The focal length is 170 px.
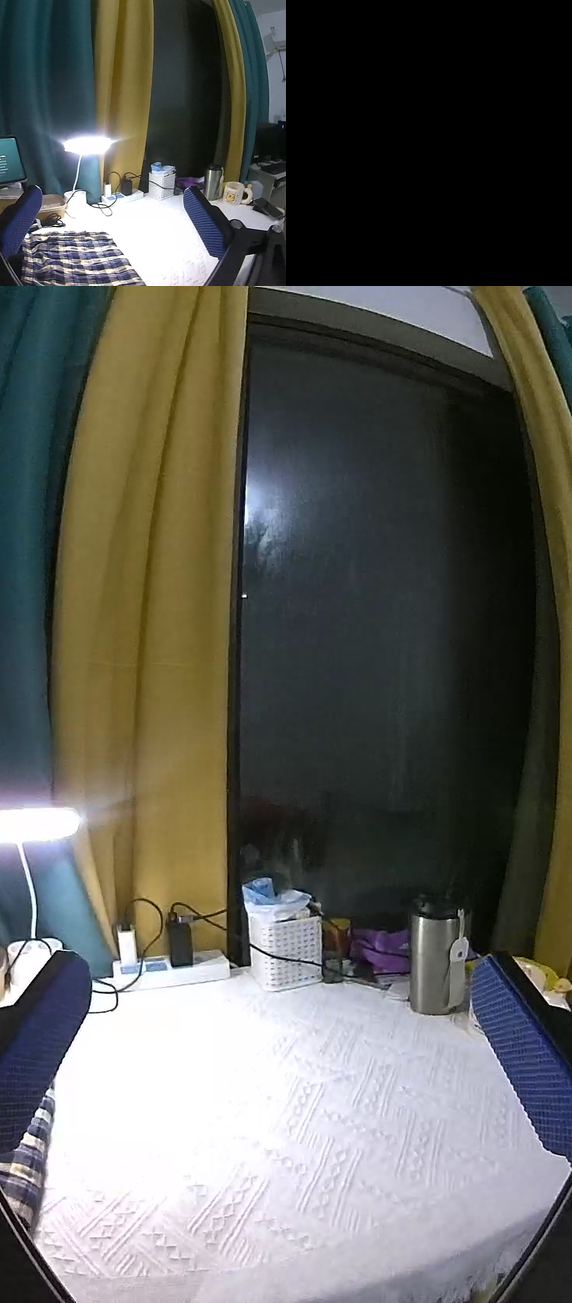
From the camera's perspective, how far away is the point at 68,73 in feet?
1.609

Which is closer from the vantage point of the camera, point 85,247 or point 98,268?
point 98,268

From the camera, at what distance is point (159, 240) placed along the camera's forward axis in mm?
461

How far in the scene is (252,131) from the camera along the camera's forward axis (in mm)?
1023

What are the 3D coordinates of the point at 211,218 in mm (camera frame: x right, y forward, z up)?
(39, 79, -40)

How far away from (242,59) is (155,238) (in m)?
1.106

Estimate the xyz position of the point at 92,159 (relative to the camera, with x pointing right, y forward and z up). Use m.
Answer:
(-0.179, 0.576, -0.060)

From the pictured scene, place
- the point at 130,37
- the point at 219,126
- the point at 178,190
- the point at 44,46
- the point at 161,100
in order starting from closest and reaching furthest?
1. the point at 44,46
2. the point at 130,37
3. the point at 178,190
4. the point at 161,100
5. the point at 219,126

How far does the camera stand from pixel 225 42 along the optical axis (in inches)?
35.51

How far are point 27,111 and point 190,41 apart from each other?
1066mm

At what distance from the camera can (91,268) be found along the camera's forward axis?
283 mm

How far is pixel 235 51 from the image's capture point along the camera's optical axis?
864 millimetres

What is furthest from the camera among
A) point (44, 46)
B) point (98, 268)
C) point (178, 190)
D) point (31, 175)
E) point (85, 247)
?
point (178, 190)

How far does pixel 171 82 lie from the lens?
2.954 ft

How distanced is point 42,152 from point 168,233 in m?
0.517

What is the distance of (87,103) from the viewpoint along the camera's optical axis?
515mm

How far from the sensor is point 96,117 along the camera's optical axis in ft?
1.800

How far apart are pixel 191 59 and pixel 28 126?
1.002 m

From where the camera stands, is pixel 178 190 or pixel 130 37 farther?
pixel 178 190

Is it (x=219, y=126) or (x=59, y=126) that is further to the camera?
(x=219, y=126)

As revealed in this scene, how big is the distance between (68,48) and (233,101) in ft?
3.135

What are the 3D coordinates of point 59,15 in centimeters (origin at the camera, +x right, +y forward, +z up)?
(-28.8, 43.2, 48.4)

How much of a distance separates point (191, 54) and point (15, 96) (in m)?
1.031
